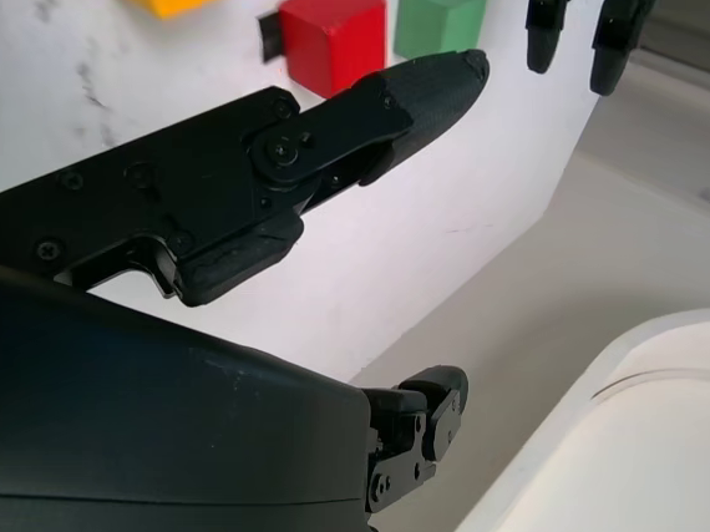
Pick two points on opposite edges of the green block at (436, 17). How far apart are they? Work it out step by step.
Actual span: about 6.0 cm
Edge pixels: (399, 13), (481, 22)
Apparent span = sqrt((481 - 399)^2 + (22 - 13)^2) = 82 px
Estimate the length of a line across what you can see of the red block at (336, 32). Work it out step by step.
Actual span: about 6.8 cm
Edge pixels: (287, 59), (386, 6)
Apparent span = sqrt((386 - 287)^2 + (59 - 6)^2) = 112 px
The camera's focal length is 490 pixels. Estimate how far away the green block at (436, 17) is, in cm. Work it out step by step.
Depth = focal length * actual span / apparent span = 490 * 6.0 / 82 = 35.9 cm
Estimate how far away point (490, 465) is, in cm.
68.9
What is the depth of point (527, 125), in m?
0.652
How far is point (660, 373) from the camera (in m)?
0.756
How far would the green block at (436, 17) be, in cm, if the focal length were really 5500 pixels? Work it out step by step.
Depth = focal length * actual span / apparent span = 5500 * 6.0 / 82 = 402.4 cm
